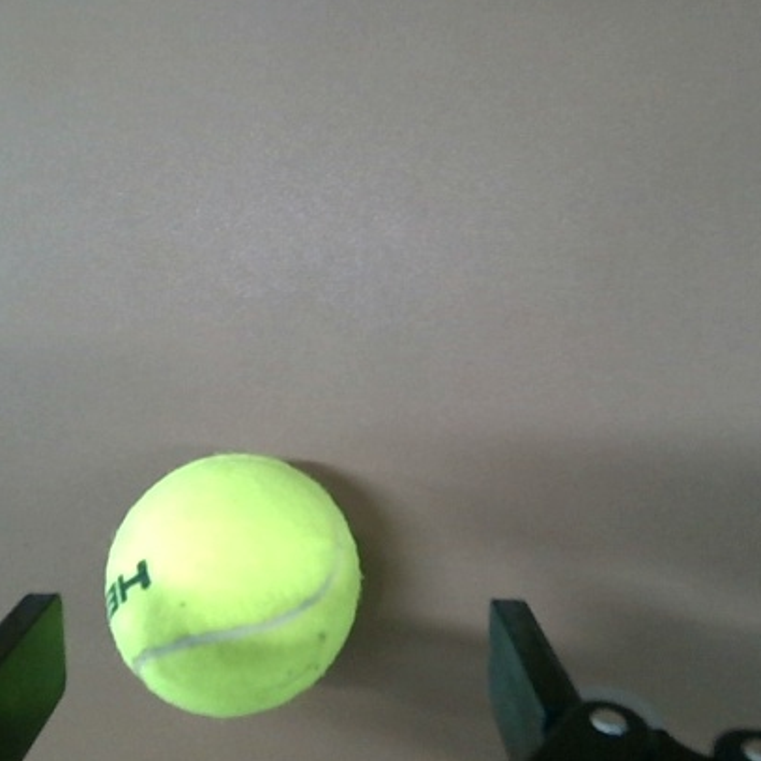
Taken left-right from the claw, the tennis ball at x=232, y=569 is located 0.4 in to the left.
